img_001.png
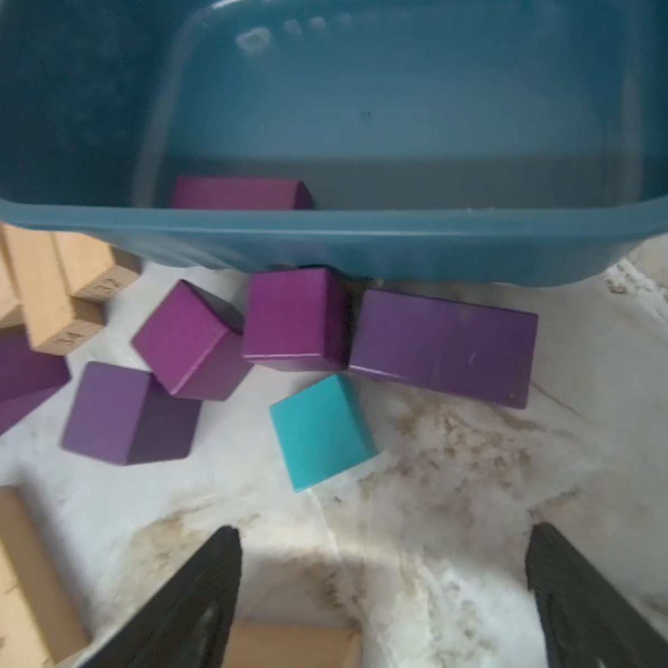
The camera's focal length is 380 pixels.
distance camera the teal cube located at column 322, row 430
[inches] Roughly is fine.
5
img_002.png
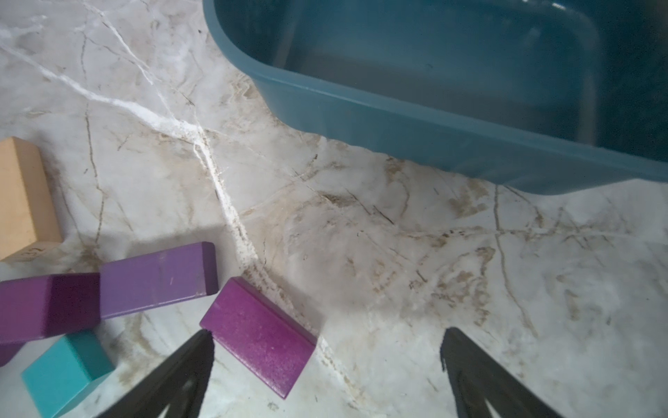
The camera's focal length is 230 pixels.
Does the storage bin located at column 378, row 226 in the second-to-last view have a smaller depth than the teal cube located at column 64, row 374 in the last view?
yes
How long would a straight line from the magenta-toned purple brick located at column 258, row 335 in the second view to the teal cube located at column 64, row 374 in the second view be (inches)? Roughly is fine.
4
